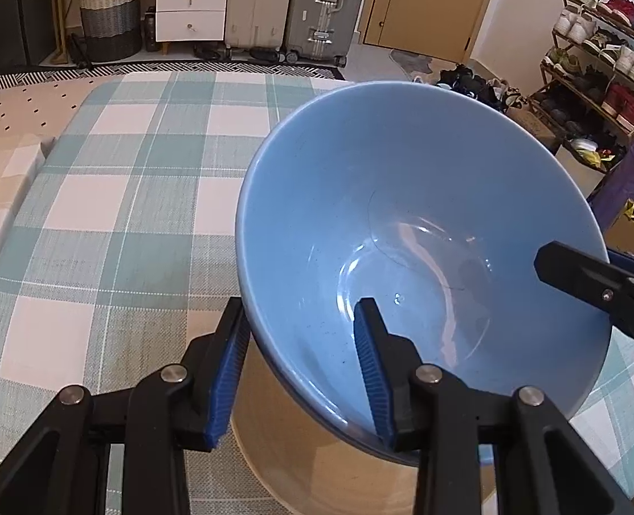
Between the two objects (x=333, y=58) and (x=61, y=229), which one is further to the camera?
(x=333, y=58)

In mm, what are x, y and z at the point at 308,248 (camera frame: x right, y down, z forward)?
(-5, -5, 196)

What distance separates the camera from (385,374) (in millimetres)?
88

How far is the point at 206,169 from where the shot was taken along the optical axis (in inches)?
15.59

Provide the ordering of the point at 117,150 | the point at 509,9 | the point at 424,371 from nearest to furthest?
the point at 424,371 < the point at 117,150 < the point at 509,9

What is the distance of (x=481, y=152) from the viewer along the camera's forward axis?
21.3cm

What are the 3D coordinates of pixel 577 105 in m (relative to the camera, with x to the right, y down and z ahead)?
(1.731, -0.916, 1.650)

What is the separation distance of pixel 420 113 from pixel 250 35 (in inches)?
80.97

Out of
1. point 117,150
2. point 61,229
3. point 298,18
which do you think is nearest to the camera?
point 61,229

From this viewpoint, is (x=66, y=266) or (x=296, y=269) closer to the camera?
(x=296, y=269)

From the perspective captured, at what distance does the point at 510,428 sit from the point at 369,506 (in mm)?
194

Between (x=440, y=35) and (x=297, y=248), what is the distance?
131.34 inches

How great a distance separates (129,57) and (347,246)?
2271 millimetres

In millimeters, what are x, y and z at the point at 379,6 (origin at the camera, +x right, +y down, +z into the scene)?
(536, -2013, 2279)

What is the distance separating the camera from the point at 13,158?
0.458 metres

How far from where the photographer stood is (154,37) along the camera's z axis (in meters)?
1.688

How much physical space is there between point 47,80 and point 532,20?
3.598 meters

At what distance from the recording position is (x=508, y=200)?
0.707 ft

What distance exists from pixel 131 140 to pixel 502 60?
326.2 centimetres

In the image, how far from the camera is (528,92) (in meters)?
2.218

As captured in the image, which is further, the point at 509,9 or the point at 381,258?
the point at 509,9

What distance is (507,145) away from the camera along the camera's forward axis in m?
0.203

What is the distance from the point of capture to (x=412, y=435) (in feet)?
0.238
